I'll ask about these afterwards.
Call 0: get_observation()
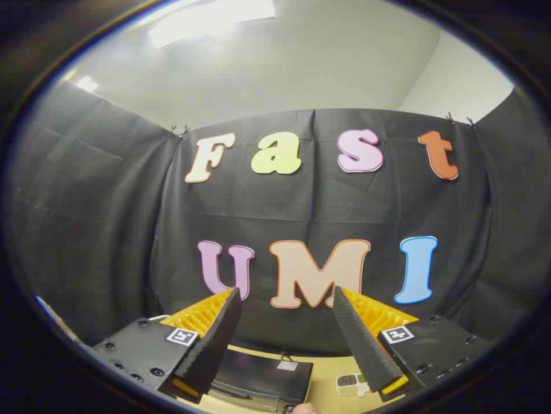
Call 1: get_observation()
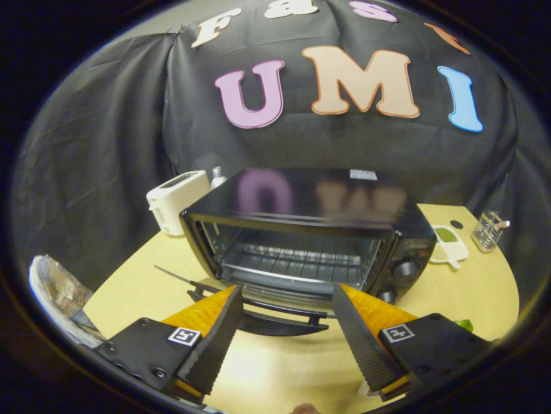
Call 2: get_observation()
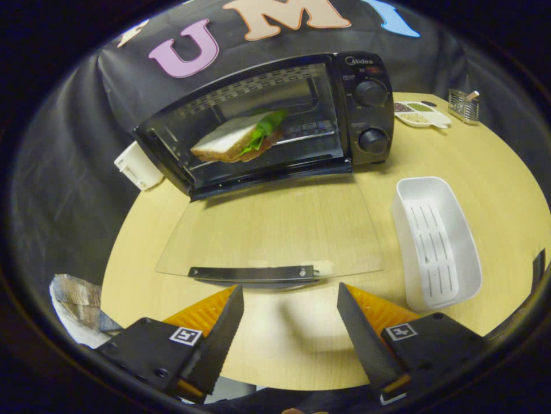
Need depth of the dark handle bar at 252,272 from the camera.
The dark handle bar at 252,272 sits about 20.0 centimeters away.

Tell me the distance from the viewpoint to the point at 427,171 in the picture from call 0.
Close to 60.6 centimeters.

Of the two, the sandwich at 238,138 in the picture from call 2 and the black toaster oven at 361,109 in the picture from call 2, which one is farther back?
the sandwich

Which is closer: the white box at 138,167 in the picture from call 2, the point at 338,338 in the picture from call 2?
The point at 338,338 in the picture from call 2 is closest.

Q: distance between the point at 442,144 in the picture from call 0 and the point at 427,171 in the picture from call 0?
Looks like 26.2 centimeters.

